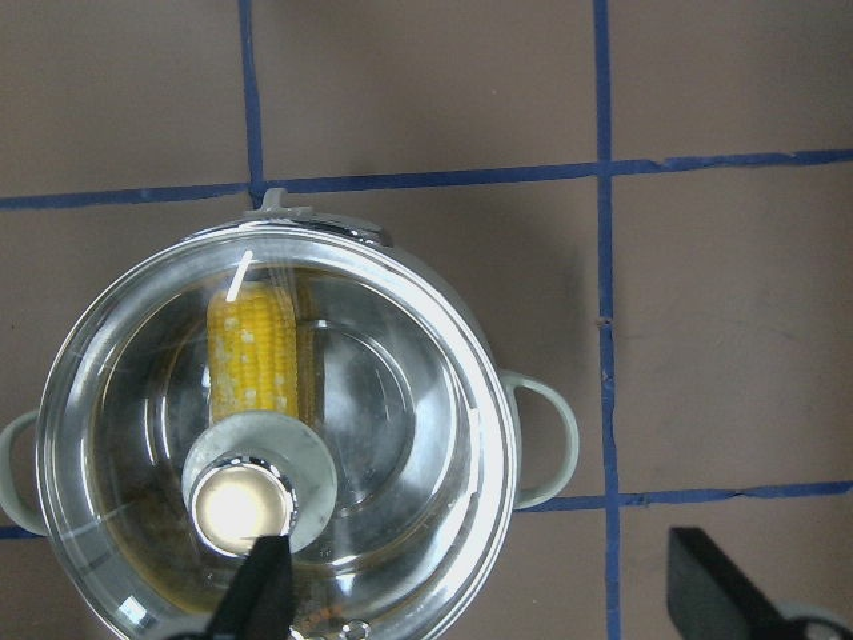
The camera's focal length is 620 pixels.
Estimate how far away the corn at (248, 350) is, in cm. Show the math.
Physical size ≈ 4.9 cm
Edge pixels: (208, 353), (296, 348)
Size in pixels = sqrt((296 - 208)^2 + (353 - 348)^2) = 88 px
Distance from the camera = focal length * physical size / size in pixels = 620 * 4.9 / 88 = 34.5 cm
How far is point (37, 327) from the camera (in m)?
0.443
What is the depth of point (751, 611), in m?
0.109
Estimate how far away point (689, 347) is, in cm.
44.1
